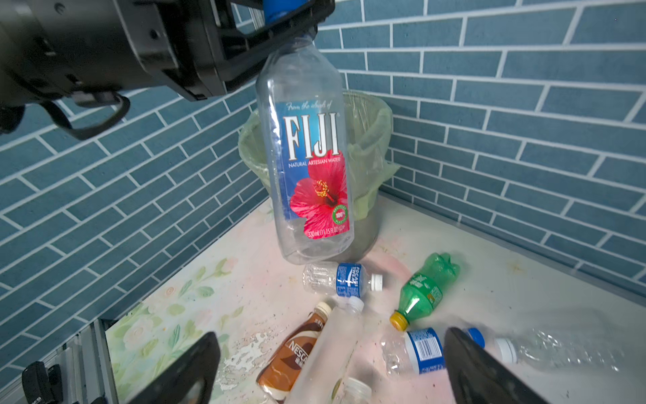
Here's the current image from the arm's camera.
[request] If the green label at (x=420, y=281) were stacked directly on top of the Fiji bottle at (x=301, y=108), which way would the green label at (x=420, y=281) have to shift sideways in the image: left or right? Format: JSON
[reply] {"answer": "left"}
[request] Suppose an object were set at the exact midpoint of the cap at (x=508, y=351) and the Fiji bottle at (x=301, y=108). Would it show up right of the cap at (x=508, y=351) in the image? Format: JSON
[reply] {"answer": "no"}
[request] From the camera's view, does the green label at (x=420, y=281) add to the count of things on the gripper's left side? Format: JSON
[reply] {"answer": "no"}
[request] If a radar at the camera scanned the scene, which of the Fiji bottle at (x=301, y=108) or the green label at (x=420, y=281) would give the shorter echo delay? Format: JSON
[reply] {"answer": "the Fiji bottle"}
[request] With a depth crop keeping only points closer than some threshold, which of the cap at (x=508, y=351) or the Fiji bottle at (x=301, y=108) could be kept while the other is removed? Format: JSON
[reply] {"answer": "the Fiji bottle"}
